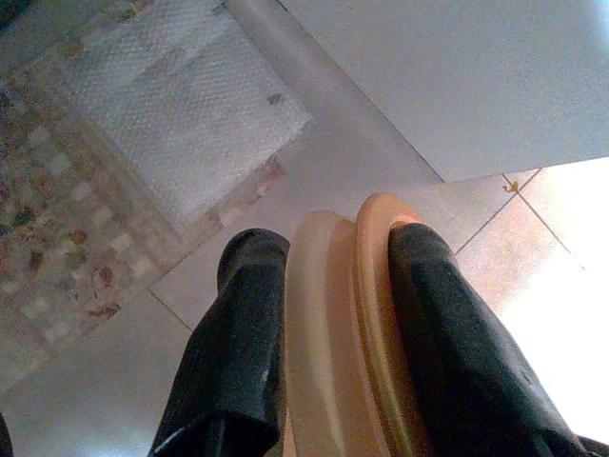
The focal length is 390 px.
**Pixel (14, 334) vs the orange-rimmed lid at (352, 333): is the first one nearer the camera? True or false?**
False.

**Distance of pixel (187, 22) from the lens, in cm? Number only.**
61.0

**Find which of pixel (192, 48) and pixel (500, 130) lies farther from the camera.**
pixel (192, 48)

